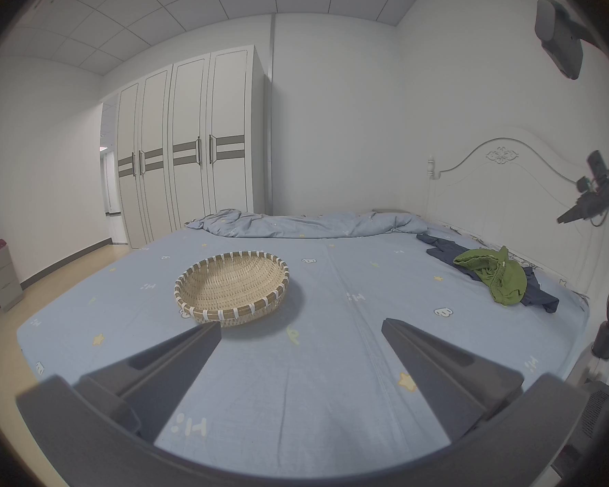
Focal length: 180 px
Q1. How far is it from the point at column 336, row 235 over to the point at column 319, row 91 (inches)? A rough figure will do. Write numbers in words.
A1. sixty-five inches

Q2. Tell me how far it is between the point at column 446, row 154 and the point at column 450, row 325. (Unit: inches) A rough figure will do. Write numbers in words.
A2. fifty-five inches

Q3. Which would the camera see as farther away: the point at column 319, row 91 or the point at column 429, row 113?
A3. the point at column 319, row 91

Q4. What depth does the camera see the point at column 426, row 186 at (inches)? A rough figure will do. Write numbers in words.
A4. fifty-four inches

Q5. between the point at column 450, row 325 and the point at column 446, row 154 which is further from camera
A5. the point at column 446, row 154

